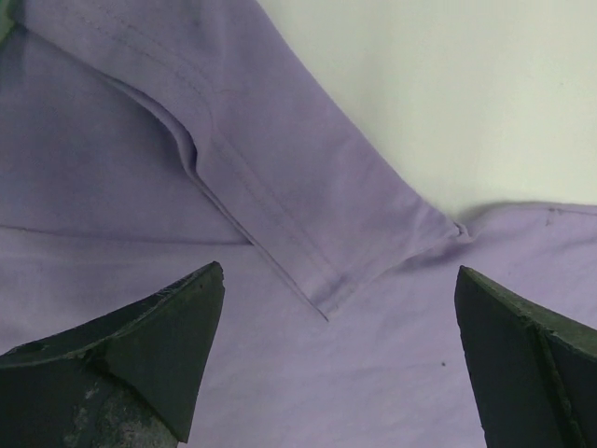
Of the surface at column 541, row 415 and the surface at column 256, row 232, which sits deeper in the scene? the surface at column 256, row 232
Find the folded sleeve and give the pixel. column 293, row 177
